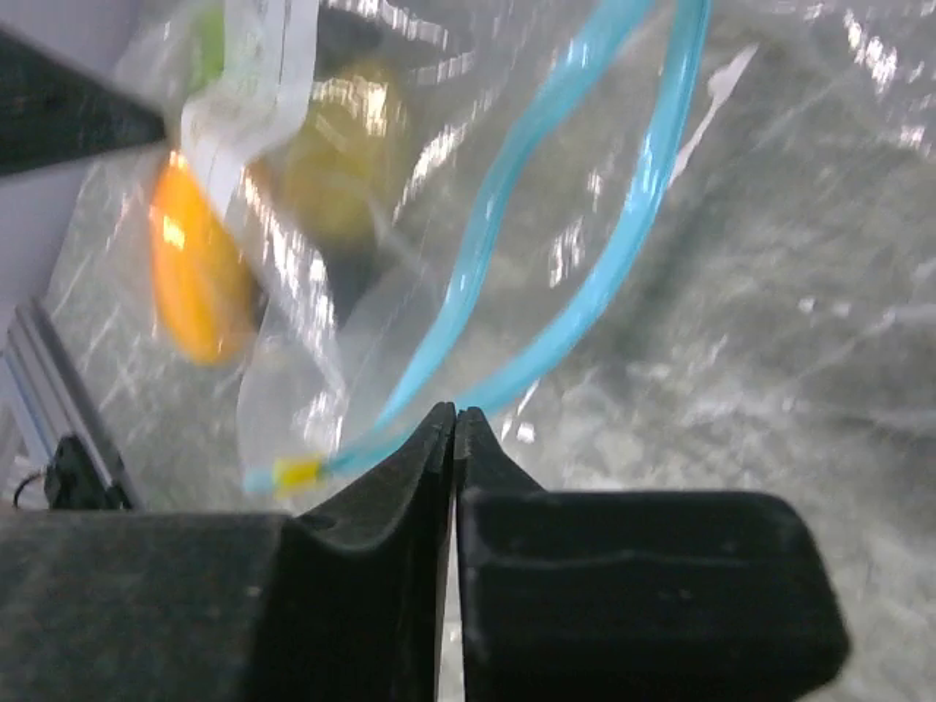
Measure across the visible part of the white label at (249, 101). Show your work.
Physical size ≈ 4.0 cm
Edges: (209, 86), (302, 121)
Apparent size = sqrt((302 - 209)^2 + (121 - 86)^2) = 99 px
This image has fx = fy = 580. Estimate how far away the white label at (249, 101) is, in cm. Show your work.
Depth = focal length * physical size / apparent size = 580 * 4.0 / 99 = 23.4 cm
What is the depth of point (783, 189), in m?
0.205
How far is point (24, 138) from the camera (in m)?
0.222
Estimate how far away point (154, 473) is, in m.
0.437
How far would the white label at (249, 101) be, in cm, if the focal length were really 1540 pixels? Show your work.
Depth = focal length * physical size / apparent size = 1540 * 4.0 / 99 = 62.2 cm
